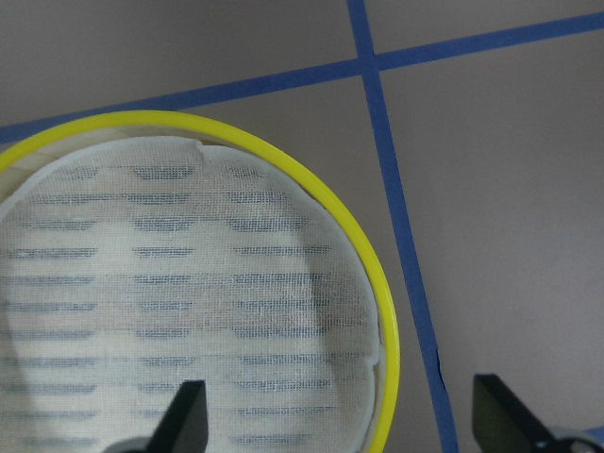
* **the spot at (484, 347) distance from the spot at (433, 356) (mm):** 30
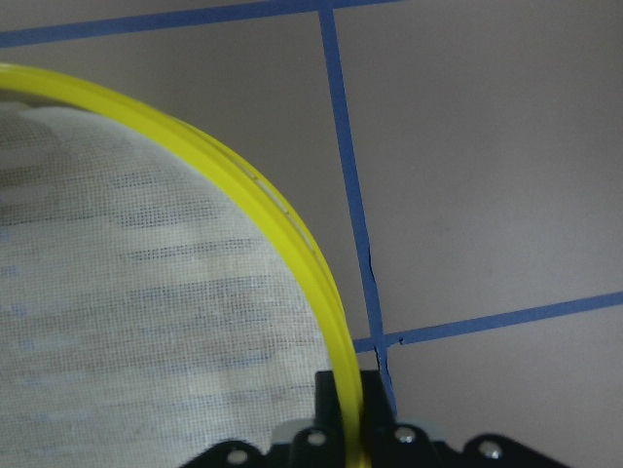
* **the spot at (114, 428) distance from the spot at (257, 20) (mm):** 254
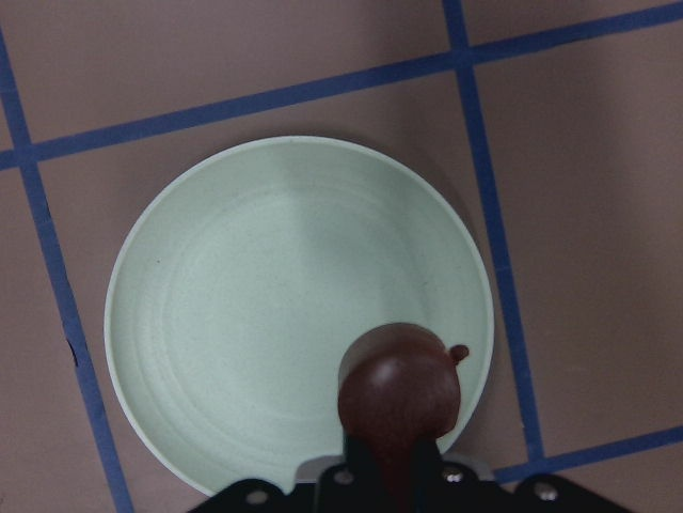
* **the spot at (279, 495) distance from the spot at (202, 320) (mm):** 180
